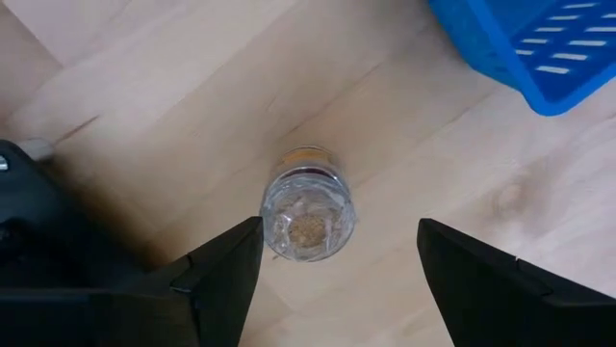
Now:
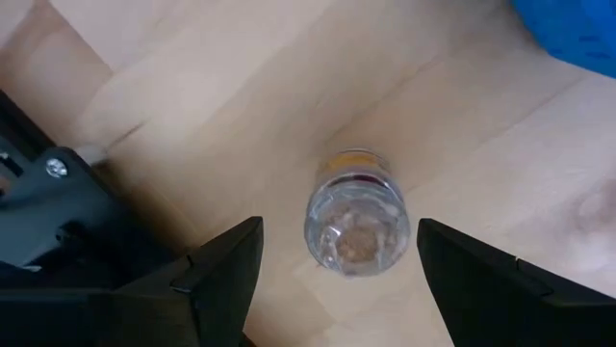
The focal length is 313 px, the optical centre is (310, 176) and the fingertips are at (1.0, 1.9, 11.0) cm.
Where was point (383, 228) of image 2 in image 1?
[330, 214]
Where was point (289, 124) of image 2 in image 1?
[244, 122]
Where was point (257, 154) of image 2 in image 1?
[213, 150]
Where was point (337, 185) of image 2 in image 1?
[289, 177]
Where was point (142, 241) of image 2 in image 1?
[94, 237]
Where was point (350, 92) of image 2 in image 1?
[303, 93]
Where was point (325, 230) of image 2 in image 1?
[278, 218]
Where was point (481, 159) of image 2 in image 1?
[420, 156]
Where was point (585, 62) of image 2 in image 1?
[494, 75]
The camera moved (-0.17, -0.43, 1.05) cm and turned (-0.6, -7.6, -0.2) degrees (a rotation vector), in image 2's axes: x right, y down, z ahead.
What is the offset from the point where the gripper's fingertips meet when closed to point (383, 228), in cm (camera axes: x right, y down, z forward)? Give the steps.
Match in image 1: (330, 214)
Lens distortion: small
Without the rotation = (330, 214) rotated by (0.6, 7.6, 0.2) degrees = (372, 211)
Shift in y = 211 - 228 = -17 px
Pixels from centre = 211 - 176 = 35 px
Depth = (focal length * move down - pixels from centre * move ahead) / shift = (313 * (-0.43) - 35 * 1.05) / (-17) = (-134.59 - 36.75) / (-17) = -171.34 / (-17) = 10.1 cm
Right of the camera = (x - centre x) * depth / focal length = (383 - 310) * 10.1 / 313 = 2.4 cm
Down from the camera = (y - centre y) * depth / focal length = (228 - 176) * 10.1 / 313 = 1.7 cm
From the fingertips = (right, down, depth) - fingertips = (2.4, 1.7, 10.1) - (1.0, 1.9, 11.0) = (1.4, -0.2, -0.9) cm
Between the fingers? yes
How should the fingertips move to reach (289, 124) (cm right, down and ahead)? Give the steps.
Match in image 1: (244, 122)
Lens distortion: small
Without the rotation = (244, 122) rotated by (0.6, 7.6, 0.2) degrees = (287, 120)
Shift in y = 120 - 124 = -4 px, too small to triangulate
Depth ~ 15.6 cm
Right of the camera = (x - centre x) * depth / focal length = (289 - 310) * 15.6 / 313 = -1.0 cm
Down from the camera = (y - centre y) * depth / focal length = (124 - 176) * 15.6 / 313 = -2.6 cm
From the fingertips = (right, down, depth) - fingertips = (-1.0, -2.6, 15.6) - (1.0, 1.9, 11.0) = (-2.0, -4.5, 4.6) cm
Between the fingers? no
